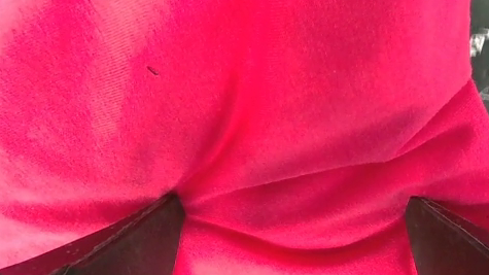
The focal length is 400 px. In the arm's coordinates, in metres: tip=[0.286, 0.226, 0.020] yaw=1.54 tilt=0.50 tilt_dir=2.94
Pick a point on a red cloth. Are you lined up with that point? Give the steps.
Red cloth: at (259, 59)
Where the gripper would land: (289, 206)
Offset right in the image ≈ -0.010 m
Offset up in the image ≈ 0.056 m
Image right, in the arm's axes = (cos(yaw), sin(yaw)) = (cos(1.54), sin(1.54)) = (0.031, 1.000)
Image up, in the arm's axes = (-sin(yaw), cos(yaw)) = (-1.000, 0.031)
Move = offset right × image right + offset up × image up = -0.010 × (0.031, 1.000) + 0.056 × (-1.000, 0.031) = (-0.056, -0.008) m
Target = tip + move = (0.286, 0.226) + (-0.056, -0.008) = (0.230, 0.218) m
Distance to move = √((-0.056)² + (-0.008)²) = 0.057 m
Lined up (within 0.02 m)? 0.057 ≥ 0.02, so no
